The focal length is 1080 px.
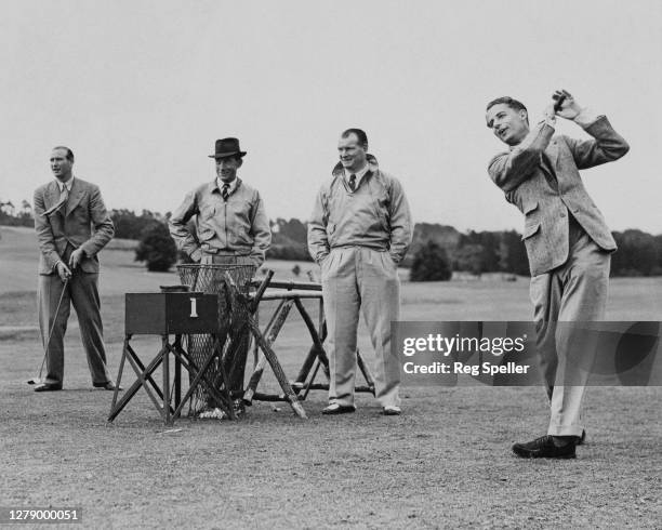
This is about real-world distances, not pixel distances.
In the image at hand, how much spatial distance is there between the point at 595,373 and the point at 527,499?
8.98 feet

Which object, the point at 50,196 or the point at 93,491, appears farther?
the point at 50,196

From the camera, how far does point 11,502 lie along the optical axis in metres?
4.66

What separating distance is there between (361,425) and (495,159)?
236cm

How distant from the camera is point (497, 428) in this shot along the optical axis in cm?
751

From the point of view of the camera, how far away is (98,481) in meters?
5.18

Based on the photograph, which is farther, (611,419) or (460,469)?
(611,419)

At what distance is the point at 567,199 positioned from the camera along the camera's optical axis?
603 cm

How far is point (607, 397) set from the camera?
404 inches

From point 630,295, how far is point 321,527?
106ft

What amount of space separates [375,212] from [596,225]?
276 cm

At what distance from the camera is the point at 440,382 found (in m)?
10.4

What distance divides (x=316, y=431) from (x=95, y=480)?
2384 mm

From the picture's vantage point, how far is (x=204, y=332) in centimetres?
754

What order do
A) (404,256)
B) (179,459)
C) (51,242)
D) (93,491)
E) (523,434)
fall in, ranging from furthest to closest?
1. (51,242)
2. (404,256)
3. (523,434)
4. (179,459)
5. (93,491)

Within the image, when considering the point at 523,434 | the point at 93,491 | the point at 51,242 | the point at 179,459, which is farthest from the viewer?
the point at 51,242

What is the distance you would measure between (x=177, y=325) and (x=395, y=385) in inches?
80.9

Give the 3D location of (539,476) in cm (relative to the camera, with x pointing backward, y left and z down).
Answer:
(-538, -103, 105)

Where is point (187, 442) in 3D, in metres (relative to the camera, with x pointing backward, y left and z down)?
(-6.62, 0.87, 1.09)

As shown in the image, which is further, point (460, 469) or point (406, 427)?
point (406, 427)

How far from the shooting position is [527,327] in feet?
26.1

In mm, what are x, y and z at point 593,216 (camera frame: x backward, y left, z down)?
(-5996, -1450, -266)

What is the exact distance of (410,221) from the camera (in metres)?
8.62
